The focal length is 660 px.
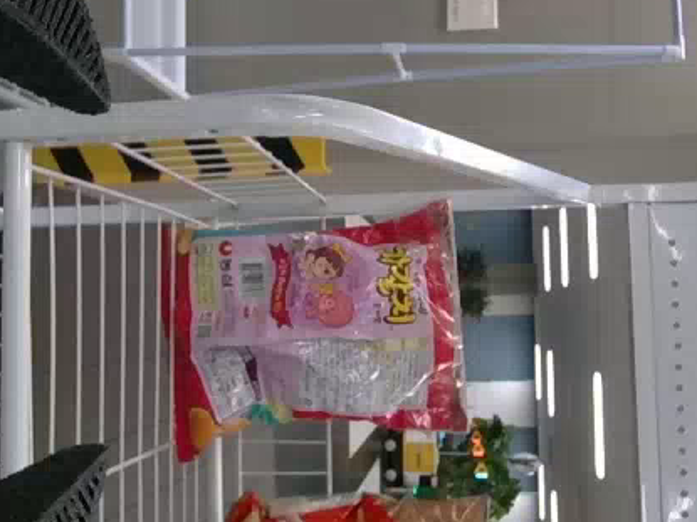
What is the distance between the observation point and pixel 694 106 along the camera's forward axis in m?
1.439

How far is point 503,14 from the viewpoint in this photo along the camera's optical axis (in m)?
1.530

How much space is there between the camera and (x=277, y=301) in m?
0.467

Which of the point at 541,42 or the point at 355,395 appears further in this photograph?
the point at 541,42

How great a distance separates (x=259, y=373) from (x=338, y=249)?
106mm

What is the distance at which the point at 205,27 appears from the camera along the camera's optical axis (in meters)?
1.668

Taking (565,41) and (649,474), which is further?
(565,41)

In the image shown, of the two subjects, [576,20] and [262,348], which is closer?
[262,348]

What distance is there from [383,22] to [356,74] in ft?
0.492

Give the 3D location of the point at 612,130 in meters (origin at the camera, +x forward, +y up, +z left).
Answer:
(1.467, 0.295, -0.593)

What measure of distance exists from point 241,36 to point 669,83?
101.3cm

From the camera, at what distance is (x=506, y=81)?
1515mm

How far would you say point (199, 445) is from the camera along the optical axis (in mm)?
463

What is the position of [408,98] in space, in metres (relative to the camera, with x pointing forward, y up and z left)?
(1.552, 0.381, -0.142)

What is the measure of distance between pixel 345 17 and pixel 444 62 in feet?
0.894

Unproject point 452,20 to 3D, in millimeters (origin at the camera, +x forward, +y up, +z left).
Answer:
(1547, 562, -244)

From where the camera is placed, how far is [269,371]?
1.552 ft

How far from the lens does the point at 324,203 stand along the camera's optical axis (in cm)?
53.5

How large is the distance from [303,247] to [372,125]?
180 millimetres

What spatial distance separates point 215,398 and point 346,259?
134 mm

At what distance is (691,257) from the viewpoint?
1.627 ft
